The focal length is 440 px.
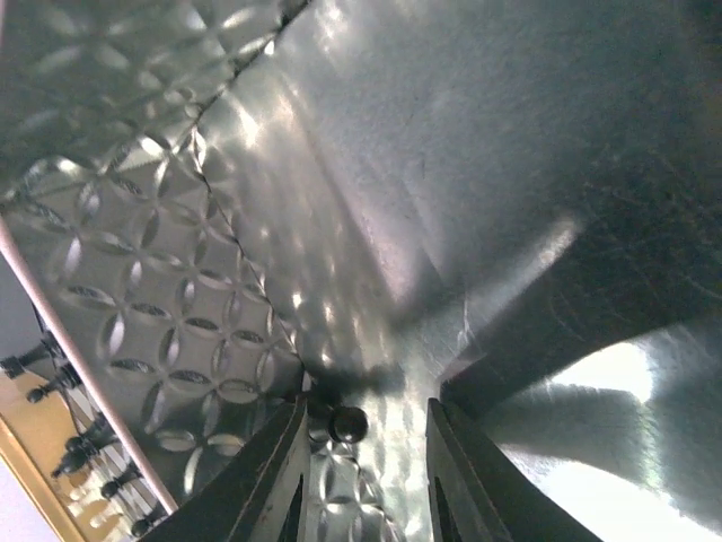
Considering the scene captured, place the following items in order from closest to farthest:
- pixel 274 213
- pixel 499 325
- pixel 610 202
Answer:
pixel 610 202, pixel 499 325, pixel 274 213

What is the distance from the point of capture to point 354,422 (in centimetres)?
11.6

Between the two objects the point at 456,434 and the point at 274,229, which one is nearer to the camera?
the point at 456,434

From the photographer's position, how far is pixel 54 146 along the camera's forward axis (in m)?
0.074

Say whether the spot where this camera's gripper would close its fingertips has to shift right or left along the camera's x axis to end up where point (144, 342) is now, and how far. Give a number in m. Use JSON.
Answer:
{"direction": "left", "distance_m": 0.049}

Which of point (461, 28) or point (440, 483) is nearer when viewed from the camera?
point (461, 28)

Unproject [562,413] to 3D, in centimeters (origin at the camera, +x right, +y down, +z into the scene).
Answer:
(3.8, 2.6, 8.1)

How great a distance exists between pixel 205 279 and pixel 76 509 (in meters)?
0.429

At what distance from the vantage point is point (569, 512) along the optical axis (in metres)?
0.090

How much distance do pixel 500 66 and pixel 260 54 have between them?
0.161 feet

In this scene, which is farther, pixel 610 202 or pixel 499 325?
pixel 499 325

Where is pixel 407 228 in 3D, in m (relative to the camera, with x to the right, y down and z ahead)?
(0.010, -0.008, 0.084)

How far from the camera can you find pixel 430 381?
98mm

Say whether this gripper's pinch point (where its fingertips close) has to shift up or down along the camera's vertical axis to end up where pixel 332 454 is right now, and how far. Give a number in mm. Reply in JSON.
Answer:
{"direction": "down", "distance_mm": 18}

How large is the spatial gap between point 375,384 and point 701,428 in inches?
2.57

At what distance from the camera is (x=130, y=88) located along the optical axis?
0.230ft

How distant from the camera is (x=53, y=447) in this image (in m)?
0.393

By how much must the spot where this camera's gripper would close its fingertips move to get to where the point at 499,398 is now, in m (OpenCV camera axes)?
(0.026, -0.008, -0.007)

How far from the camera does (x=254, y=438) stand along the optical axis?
7.6 centimetres

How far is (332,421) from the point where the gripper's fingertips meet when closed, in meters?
0.026

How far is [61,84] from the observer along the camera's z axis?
60 mm

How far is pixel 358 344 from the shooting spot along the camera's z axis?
108 millimetres

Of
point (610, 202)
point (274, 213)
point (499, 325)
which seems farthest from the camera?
point (274, 213)

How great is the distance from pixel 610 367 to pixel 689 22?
49mm

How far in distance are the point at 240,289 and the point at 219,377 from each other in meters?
0.023

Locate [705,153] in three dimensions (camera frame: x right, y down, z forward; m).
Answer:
(0.041, -0.014, 0.051)
